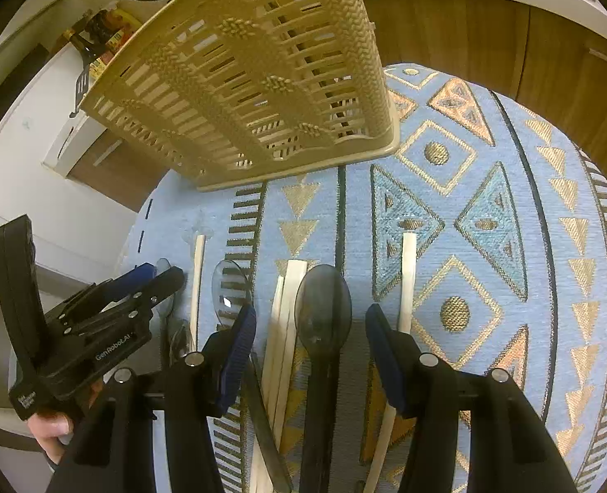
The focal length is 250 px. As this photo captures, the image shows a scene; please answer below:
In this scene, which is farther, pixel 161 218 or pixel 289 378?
pixel 161 218

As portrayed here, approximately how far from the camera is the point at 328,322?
136 mm

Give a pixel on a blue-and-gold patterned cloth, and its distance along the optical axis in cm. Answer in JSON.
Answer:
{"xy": [499, 229], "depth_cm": 11.4}

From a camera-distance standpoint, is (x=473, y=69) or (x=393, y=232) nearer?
(x=393, y=232)

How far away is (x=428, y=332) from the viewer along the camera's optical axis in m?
0.12

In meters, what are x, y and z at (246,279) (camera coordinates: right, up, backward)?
(-0.040, -0.023, -0.174)

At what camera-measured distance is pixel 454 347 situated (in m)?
0.11

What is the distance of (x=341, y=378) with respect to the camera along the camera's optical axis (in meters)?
0.13

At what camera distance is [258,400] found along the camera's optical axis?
5.62 inches

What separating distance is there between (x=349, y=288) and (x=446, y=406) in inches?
3.69

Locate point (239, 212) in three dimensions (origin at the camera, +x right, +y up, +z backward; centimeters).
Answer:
(-5.1, 2.7, -19.7)

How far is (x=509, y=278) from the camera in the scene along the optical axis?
0.344ft

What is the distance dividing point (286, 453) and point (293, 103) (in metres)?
0.21

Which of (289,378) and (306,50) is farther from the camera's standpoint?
(289,378)

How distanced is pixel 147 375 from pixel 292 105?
0.462 feet

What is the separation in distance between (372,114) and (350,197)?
0.06m

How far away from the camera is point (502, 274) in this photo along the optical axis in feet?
0.35

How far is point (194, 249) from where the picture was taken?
0.21 m
